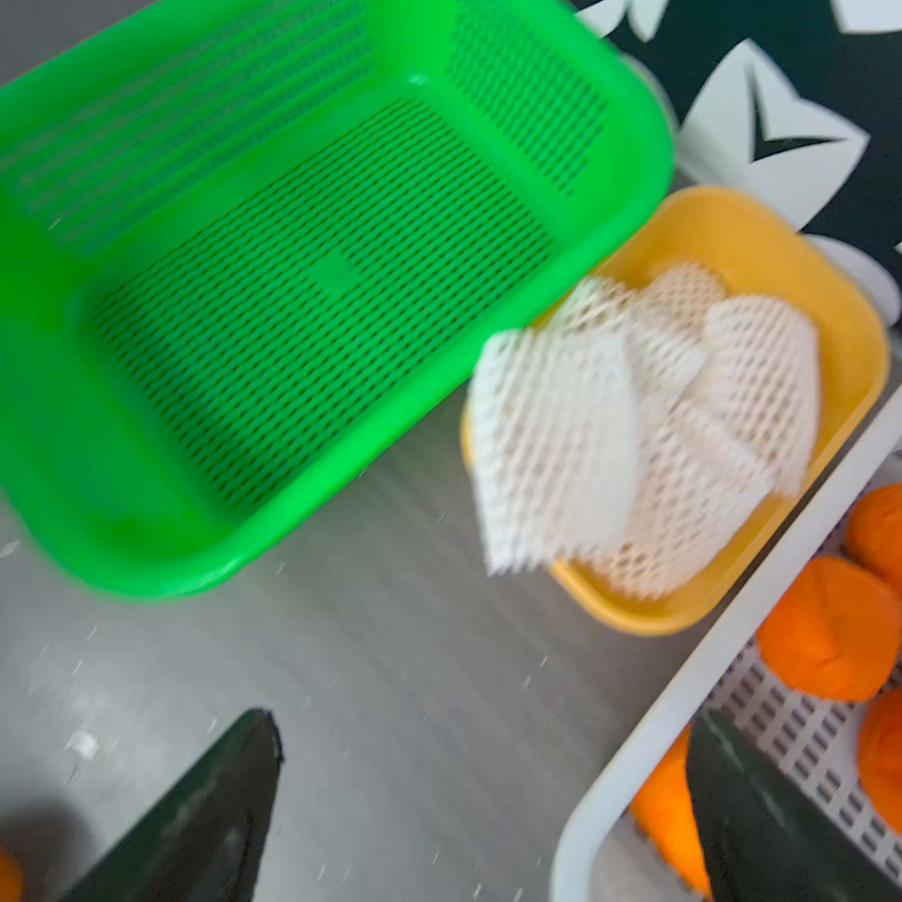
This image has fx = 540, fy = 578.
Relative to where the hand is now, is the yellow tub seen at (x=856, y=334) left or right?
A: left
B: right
B
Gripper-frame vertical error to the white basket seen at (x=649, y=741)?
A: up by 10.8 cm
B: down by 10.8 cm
B
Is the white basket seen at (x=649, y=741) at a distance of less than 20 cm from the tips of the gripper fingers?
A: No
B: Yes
B
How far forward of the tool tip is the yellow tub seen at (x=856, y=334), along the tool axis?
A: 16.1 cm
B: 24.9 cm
B
